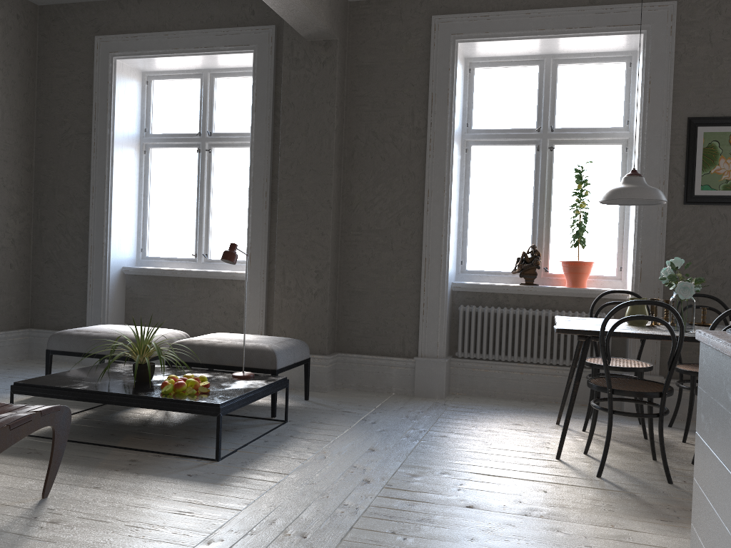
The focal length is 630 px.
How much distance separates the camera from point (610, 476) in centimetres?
323

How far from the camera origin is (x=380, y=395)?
4939mm

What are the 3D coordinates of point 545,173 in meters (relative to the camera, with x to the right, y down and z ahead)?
(1.23, -0.81, 5.10)

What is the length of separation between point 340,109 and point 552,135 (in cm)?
171

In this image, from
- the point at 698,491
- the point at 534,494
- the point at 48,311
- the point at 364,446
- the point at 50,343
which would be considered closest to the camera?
the point at 698,491

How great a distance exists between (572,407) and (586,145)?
2.42 meters

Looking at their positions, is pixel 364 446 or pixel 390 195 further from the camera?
pixel 390 195

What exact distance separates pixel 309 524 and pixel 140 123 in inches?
187

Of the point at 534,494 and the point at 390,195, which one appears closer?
the point at 534,494

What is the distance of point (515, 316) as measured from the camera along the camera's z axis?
16.2 ft

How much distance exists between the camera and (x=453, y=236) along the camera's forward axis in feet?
16.7

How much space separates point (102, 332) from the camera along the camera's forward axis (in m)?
4.53

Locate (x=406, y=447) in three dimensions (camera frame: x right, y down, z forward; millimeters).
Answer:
(78, 981, 3570)

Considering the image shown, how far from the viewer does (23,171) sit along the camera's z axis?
229 inches

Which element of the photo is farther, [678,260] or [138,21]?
[138,21]

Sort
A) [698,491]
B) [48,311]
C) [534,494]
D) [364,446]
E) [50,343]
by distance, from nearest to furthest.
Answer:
[698,491] → [534,494] → [364,446] → [50,343] → [48,311]

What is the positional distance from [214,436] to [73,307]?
2.94 m

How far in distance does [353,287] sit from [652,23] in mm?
2950

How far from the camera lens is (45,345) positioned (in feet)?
19.3

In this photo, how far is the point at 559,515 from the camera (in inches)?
106

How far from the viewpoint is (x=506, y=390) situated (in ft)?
16.5

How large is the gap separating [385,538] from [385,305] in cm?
277

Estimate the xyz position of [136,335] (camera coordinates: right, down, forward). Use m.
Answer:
(-1.53, 0.37, 3.78)
